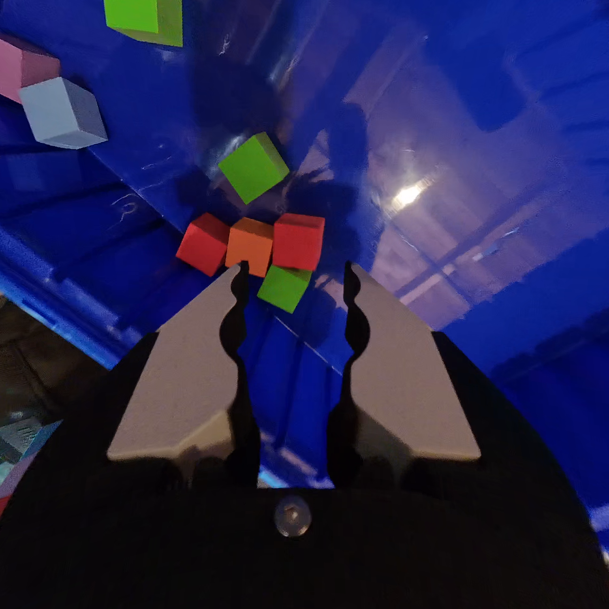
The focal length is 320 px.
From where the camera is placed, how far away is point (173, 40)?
0.151 meters

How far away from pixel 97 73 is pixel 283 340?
191 millimetres

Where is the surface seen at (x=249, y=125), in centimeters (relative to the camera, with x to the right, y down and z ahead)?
(-3.1, -10.1, 17.5)

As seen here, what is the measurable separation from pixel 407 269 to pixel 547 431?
0.130 m

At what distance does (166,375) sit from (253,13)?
176 millimetres

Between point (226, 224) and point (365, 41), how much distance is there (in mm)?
122

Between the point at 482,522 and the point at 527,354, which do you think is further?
the point at 527,354

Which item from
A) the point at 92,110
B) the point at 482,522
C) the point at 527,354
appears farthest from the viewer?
the point at 527,354

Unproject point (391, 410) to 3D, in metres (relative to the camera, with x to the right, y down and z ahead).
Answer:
(0.019, 0.023, 0.071)

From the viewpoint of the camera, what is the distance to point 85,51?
0.542 feet

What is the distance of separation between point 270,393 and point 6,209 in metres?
0.150

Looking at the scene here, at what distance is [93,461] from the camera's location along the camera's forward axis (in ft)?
0.196

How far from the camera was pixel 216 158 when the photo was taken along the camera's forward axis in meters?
0.185

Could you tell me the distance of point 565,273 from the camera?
198 mm

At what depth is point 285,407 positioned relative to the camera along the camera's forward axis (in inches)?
7.35

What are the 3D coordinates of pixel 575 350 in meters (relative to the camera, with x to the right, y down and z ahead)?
(0.182, 0.030, 0.220)

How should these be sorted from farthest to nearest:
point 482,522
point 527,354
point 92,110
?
point 527,354 > point 92,110 > point 482,522

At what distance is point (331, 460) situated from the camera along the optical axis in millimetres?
183

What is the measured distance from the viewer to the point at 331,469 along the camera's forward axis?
180mm

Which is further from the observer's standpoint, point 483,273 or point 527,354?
point 527,354

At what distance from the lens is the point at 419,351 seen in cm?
8.7

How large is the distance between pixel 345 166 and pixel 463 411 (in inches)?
5.91
